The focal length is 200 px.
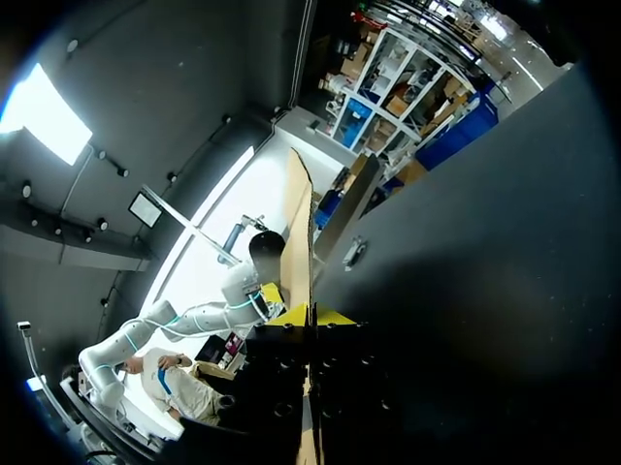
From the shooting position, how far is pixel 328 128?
3384 mm

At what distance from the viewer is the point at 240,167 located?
10.839ft

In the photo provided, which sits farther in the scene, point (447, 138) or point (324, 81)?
point (324, 81)

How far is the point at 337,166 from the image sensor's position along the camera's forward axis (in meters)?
3.63

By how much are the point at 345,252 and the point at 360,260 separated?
18.9 centimetres

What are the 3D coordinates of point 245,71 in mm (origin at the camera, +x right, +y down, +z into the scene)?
(-1200, -2870, 2637)

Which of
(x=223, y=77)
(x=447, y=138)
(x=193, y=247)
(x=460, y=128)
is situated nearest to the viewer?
(x=460, y=128)

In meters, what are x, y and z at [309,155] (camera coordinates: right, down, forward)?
(-0.071, -1.503, 3.778)

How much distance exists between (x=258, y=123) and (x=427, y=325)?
4297 millimetres

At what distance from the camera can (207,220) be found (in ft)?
10.72

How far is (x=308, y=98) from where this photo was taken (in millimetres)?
3520

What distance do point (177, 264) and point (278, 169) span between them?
258.2 centimetres

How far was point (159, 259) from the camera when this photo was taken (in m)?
2.94

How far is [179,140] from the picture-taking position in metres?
2.59

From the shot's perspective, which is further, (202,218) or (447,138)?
(202,218)

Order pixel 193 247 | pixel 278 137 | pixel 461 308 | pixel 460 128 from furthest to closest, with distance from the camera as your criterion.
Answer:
pixel 278 137
pixel 193 247
pixel 460 128
pixel 461 308

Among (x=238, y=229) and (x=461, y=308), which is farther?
(x=238, y=229)

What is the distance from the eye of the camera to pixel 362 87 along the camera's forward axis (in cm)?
222.4

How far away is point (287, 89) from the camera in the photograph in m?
3.23

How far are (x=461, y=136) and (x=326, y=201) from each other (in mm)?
1682

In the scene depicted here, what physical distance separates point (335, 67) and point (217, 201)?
10.216 feet

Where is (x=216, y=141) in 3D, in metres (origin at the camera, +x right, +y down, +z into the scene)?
(-1.855, -1.763, 3.375)

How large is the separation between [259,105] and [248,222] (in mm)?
3069
